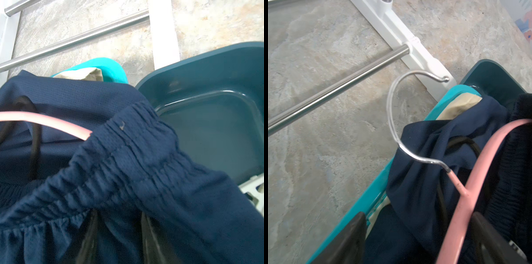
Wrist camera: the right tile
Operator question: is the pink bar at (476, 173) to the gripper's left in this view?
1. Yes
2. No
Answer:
2
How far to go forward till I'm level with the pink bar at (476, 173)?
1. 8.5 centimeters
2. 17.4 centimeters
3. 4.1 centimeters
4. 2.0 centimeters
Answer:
4
